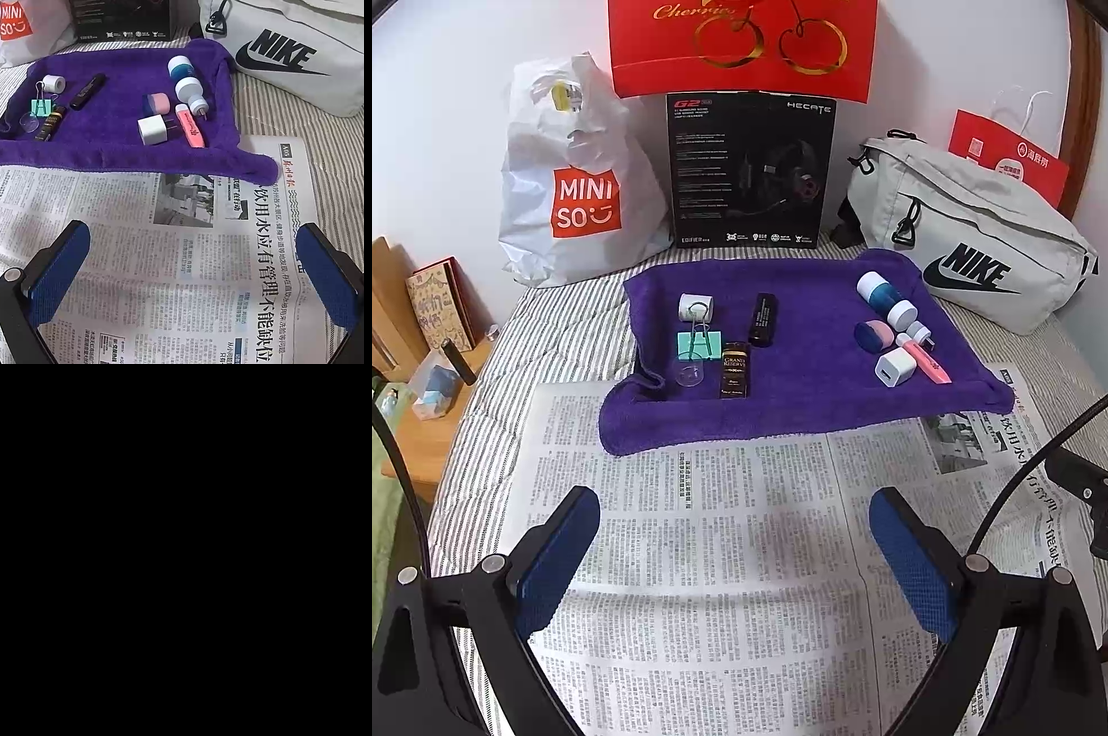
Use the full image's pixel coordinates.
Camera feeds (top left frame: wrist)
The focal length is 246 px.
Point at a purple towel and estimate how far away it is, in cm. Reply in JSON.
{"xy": [117, 153], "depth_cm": 25.2}
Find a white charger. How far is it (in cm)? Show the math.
Pixel: (152, 129)
Edge pixels: (140, 134), (166, 126)
Apparent size = √((166 - 140)² + (134 - 126)²) = 27 px
Physical size ≈ 3.0 cm
Depth = focal length × physical size / apparent size = 246 × 3.0 / 27 = 27.3 cm
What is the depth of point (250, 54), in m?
0.345
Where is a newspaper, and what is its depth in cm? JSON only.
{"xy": [149, 260], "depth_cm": 21.3}
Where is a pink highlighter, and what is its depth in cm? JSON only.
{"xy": [190, 131], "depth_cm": 29.1}
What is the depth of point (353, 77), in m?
0.280
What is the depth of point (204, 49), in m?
0.366
